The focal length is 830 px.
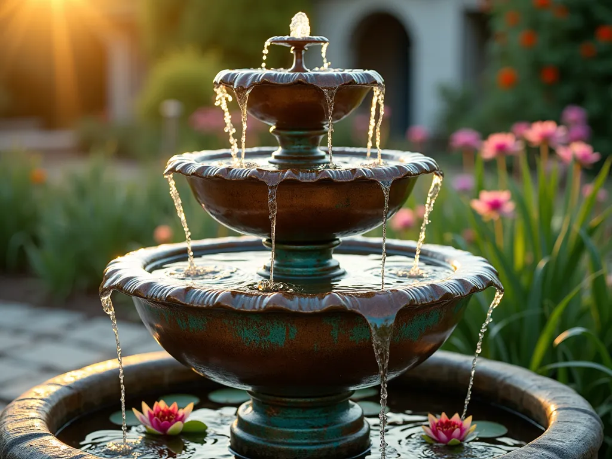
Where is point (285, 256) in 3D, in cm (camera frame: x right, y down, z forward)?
(-5, 7, 228)

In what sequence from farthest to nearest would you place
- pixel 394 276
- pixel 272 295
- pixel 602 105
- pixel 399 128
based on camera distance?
pixel 399 128 > pixel 602 105 > pixel 394 276 > pixel 272 295

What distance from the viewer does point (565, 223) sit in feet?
11.3

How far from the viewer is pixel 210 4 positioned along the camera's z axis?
49.4 ft

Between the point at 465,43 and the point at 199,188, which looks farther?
the point at 465,43

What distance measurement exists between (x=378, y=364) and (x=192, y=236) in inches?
122

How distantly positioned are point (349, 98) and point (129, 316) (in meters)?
3.24

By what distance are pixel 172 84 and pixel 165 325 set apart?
11.8 m

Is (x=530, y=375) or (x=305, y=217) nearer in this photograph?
(x=305, y=217)

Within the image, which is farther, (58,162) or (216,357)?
(58,162)

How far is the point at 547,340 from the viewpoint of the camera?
9.23 feet

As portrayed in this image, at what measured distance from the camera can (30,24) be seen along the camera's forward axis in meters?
18.6

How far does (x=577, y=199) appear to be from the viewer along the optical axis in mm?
3818

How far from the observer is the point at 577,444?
1.92m

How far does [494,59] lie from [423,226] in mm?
10303

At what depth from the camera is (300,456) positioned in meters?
2.20

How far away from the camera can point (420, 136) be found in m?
5.84

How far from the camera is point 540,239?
3.40 metres

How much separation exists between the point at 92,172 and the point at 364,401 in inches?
154

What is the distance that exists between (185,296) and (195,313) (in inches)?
2.6

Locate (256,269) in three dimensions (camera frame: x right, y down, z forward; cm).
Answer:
(-15, 12, 246)

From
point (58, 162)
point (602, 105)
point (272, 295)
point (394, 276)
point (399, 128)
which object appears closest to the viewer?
point (272, 295)

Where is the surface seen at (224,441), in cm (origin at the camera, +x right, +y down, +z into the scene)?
(-24, 62, 242)
